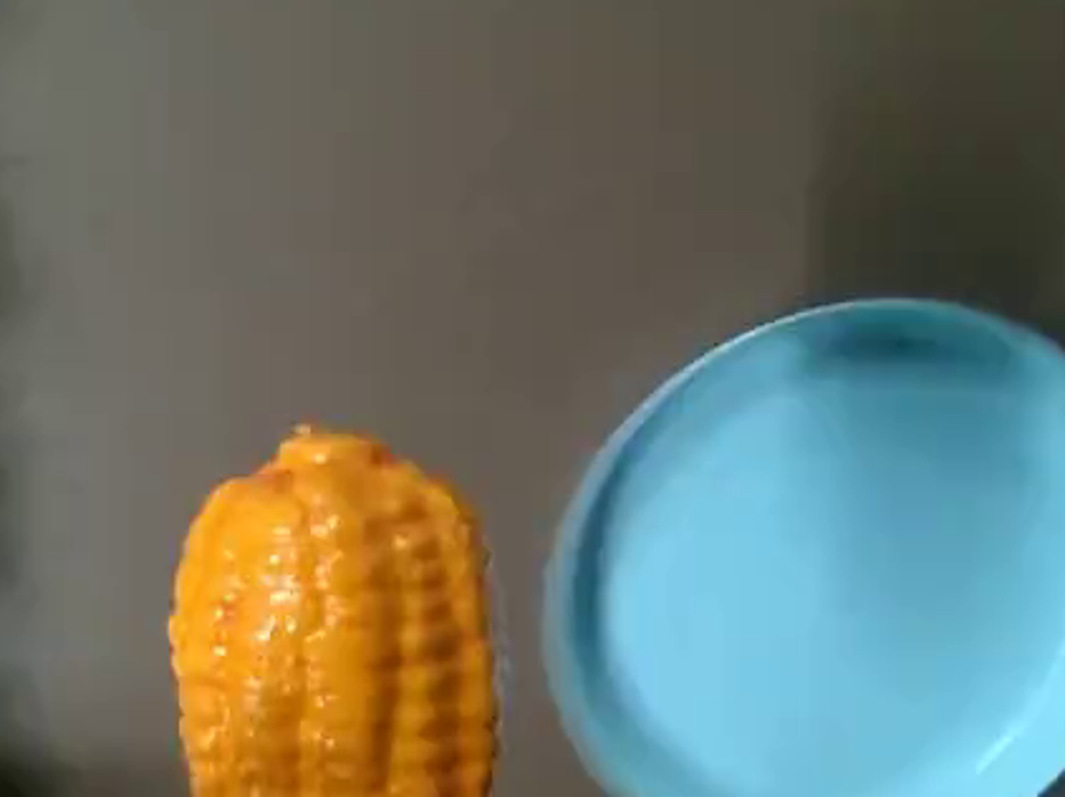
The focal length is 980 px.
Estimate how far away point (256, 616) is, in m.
0.106
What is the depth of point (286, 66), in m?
0.274
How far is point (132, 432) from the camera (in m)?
0.300
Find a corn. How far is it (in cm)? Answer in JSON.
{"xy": [329, 624], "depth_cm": 10.4}
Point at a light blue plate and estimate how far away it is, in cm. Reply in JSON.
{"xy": [856, 571], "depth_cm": 30.7}
